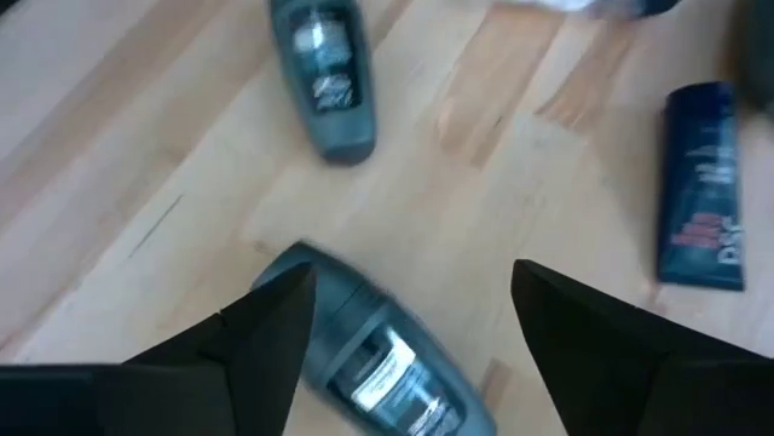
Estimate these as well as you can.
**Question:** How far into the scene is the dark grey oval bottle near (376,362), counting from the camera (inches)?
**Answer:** 5.5 inches.

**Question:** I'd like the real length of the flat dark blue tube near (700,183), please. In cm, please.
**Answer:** I make the flat dark blue tube near (700,183) about 10.4 centimetres.

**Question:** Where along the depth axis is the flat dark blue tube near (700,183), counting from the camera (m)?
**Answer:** Roughly 0.192 metres.

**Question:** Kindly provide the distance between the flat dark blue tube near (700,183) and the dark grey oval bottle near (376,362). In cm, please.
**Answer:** 18.1 centimetres or so.

